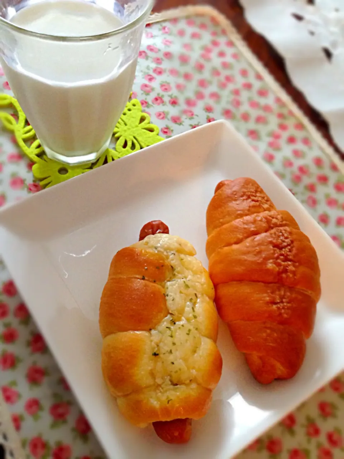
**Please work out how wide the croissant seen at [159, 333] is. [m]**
Roughly 0.064 meters.

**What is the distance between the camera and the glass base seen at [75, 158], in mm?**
It's 459 millimeters away.

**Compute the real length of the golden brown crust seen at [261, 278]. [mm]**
Approximately 123 millimeters.

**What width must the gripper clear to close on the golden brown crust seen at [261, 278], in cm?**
Best guess: 6.3 centimeters.

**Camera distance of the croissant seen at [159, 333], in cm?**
It's about 36.3 centimeters away.

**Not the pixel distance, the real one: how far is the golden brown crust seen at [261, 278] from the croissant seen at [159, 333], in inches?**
2.8 inches or so.

